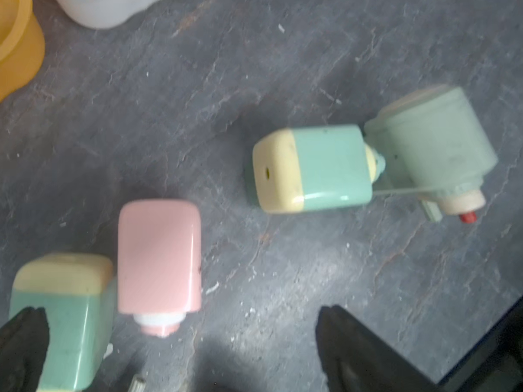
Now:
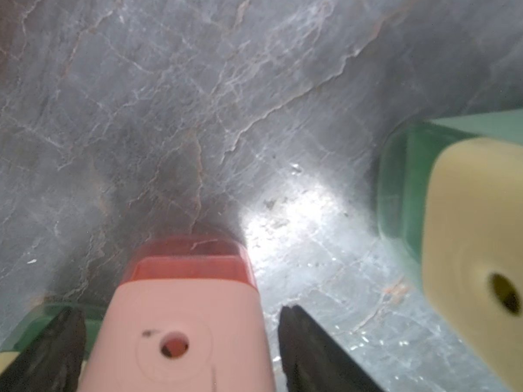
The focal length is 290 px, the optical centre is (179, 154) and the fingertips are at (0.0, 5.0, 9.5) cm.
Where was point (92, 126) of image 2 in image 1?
[116, 146]
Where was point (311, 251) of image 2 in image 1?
[221, 215]
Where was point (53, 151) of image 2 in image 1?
[93, 157]
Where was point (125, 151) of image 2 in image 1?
[130, 159]
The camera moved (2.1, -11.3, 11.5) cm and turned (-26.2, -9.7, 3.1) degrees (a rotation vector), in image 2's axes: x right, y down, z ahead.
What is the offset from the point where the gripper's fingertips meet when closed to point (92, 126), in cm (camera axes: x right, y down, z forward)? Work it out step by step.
Same point in image 1: (116, 146)
Lens distortion: small
Without the rotation = (116, 146) rotated by (26.2, 9.7, -3.1) degrees = (158, 6)
Shift in y = 6 − 126 = -120 px
Pixels from centre = 6 − 154 = -148 px
Depth = (focal length × move down − pixels from centre × move ahead) ÷ shift = (290 × (-11.3) − (-148) × 11.5) ÷ (-120) = (-3277 − (-1702)) ÷ (-120) = -1575 ÷ (-120) = 13.1 cm
Right of the camera = (x − centre x) × depth ÷ focal length = (92 − 179) × 13.1 ÷ 290 = -3.9 cm
Down from the camera = (y − centre y) × depth ÷ focal length = (126 − 154) × 13.1 ÷ 290 = -1.3 cm
Offset = (right, down, depth) − fingertips = (-3.9, -1.3, 13.1) − (0.0, 5.0, 9.5) = (-3.9, -6.3, 3.6) cm
Would closing now pinch that exact spot? no
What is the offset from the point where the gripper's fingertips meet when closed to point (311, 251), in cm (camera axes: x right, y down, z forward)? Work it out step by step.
Same point in image 1: (221, 215)
Lens distortion: small
Without the rotation = (221, 215) rotated by (26.2, 9.7, -3.1) degrees = (274, 75)
Shift in y = 75 − 251 = -176 px
Pixels from centre = 75 − 154 = -79 px
Depth = (focal length × move down − pixels from centre × move ahead) ÷ shift = (290 × (-11.3) − (-79) × 11.5) ÷ (-176) = (-3277 − (-908.5)) ÷ (-176) = -2368.5 ÷ (-176) = 13.5 cm
Right of the camera ≈ 6.2 cm
Down from the camera ≈ 4.2 cm
Offset = (right, down, depth) − fingertips = (6.2, 4.2, 13.5) − (0.0, 5.0, 9.5) = (6.2, -0.8, 4.0) cm
Would closing now pinch that exact spot? no
